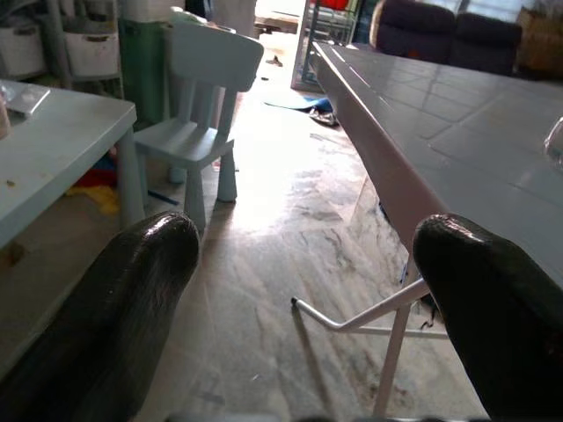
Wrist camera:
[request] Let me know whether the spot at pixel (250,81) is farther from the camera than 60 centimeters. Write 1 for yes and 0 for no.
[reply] 1
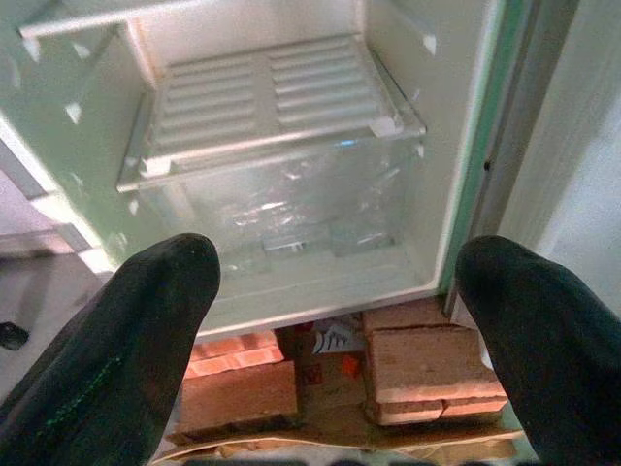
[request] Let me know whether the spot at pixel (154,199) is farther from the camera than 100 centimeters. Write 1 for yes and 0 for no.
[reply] 0
